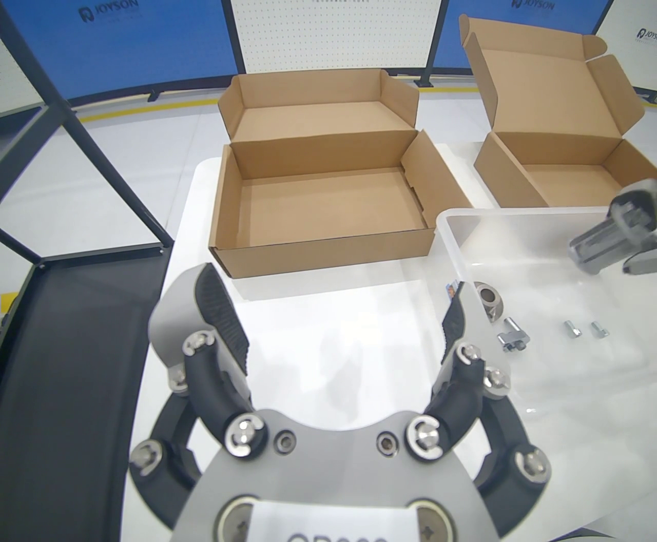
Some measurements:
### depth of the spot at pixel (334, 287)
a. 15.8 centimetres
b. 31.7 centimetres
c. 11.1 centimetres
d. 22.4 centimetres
b

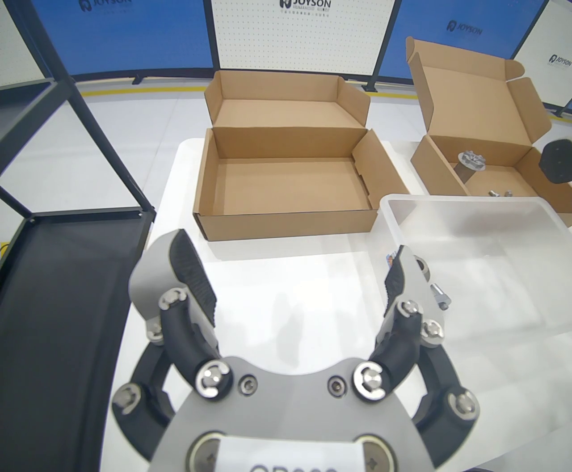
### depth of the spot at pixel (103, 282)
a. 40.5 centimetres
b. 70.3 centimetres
a

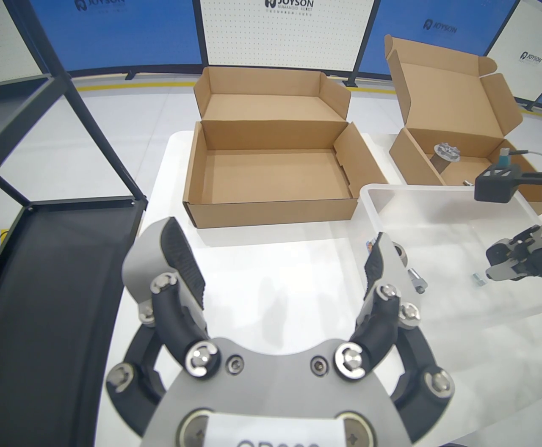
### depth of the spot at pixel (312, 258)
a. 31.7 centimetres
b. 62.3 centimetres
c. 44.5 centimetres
a

